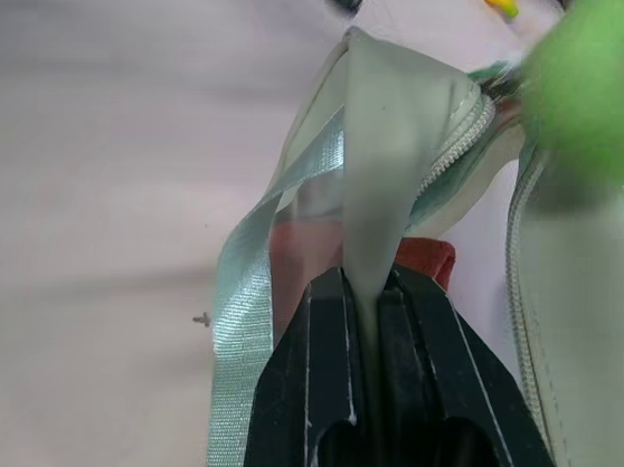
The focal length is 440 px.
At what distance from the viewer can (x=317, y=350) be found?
0.07 metres

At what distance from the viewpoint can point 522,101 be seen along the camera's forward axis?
0.11 meters

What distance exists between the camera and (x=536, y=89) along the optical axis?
106 millimetres

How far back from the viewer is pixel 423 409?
2.36 inches

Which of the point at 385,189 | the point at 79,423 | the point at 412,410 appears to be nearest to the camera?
the point at 412,410

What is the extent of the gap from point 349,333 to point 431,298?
0.050ft

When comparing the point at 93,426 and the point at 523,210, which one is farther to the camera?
the point at 93,426

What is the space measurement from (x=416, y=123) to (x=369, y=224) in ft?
0.09

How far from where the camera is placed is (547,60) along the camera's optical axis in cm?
10.4

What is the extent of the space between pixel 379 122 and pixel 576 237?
0.200 ft

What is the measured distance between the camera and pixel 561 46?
4.06 inches

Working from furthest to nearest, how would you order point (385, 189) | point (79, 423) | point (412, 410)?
point (79, 423), point (385, 189), point (412, 410)

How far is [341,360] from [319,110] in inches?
3.42

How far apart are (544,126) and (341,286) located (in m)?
0.07

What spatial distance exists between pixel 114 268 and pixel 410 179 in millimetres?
159

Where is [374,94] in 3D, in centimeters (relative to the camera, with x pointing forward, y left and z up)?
(10.0, -1.4, 3.2)

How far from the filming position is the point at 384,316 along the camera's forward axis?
71 millimetres

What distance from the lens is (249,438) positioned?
5.8 centimetres

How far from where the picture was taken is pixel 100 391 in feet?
0.58

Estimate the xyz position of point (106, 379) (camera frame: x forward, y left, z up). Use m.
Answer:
(0.178, 0.084, -0.060)

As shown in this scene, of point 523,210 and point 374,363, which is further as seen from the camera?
point 523,210

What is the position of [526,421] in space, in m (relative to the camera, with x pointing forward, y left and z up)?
(0.057, -0.028, -0.025)
